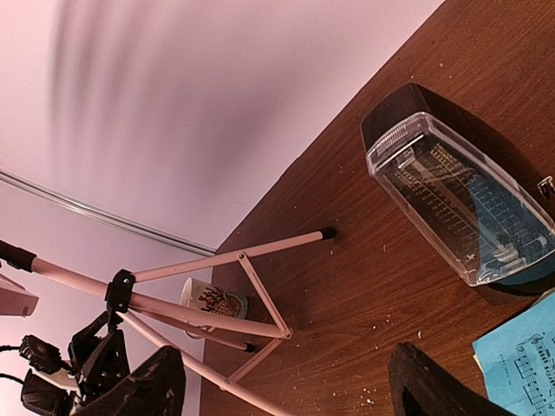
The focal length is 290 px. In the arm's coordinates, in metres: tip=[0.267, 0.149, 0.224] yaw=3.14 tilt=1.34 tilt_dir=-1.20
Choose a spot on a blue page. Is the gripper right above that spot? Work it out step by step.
Blue page: at (515, 354)
Going straight down, the gripper lands at: (501, 357)
Error right in the image ≈ 0.013 m
Error up in the image ≈ -0.003 m
Image right, in the arm's axes = (cos(yaw), sin(yaw)) = (cos(3.14), sin(3.14)) = (-1.000, 0.002)
Image up, in the arm's axes = (-sin(yaw), cos(yaw)) = (-0.002, -1.000)
Move = error right × image right + error up × image up = 0.013 × (-1.000, 0.002) + (-0.003) × (-0.002, -1.000) = (-0.013, 0.003) m
Target = tip + move = (0.267, 0.149) + (-0.013, 0.003) = (0.254, 0.152) m
Length of the move = √((-0.013)² + 0.003²) = 0.013 m
Lined up (within 0.02 m)? 0.013 < 0.02, so yes
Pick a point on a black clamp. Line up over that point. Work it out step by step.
Black clamp: at (118, 292)
Going straight down, the gripper lands at: (501, 357)
Error right in the image ≈ -0.263 m
Error up in the image ≈ 0.107 m
Image right, in the arm's axes = (cos(yaw), sin(yaw)) = (cos(3.14), sin(3.14)) = (-1.000, 0.002)
Image up, in the arm's axes = (-sin(yaw), cos(yaw)) = (-0.002, -1.000)
Move = error right × image right + error up × image up = -0.263 × (-1.000, 0.002) + 0.107 × (-0.002, -1.000) = (0.263, -0.108) m
Target = tip + move = (0.267, 0.149) + (0.263, -0.108) = (0.530, 0.041) m
Length of the move = √(0.263² + (-0.108)²) = 0.284 m
Lined up before moving (within 0.02 m)? 0.284 ≥ 0.02, so no
